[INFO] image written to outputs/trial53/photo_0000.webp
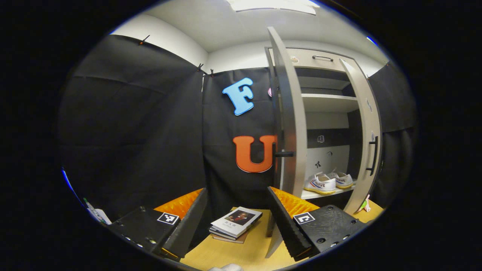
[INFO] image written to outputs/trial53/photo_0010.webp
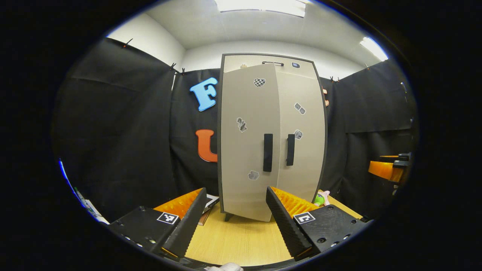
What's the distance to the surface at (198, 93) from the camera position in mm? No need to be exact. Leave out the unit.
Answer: 1005
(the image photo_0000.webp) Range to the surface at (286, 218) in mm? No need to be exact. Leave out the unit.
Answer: 72
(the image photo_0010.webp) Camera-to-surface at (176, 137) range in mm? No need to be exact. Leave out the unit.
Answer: 941
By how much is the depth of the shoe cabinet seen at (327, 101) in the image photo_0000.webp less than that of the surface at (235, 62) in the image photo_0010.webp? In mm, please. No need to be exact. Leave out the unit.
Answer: 125
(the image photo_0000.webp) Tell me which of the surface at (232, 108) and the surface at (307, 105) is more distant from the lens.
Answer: surface at (232, 108)
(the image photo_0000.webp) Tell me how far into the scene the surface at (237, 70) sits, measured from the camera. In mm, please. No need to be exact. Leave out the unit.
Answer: 961
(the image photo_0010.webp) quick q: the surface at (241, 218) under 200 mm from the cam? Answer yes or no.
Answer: no
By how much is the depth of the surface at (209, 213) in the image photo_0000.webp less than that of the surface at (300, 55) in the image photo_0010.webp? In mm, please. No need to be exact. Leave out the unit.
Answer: 369
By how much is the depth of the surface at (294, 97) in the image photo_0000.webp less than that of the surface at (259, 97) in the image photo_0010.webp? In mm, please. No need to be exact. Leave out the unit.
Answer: 214
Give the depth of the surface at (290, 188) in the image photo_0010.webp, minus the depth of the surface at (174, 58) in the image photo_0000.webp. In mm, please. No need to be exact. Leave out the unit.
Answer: -171
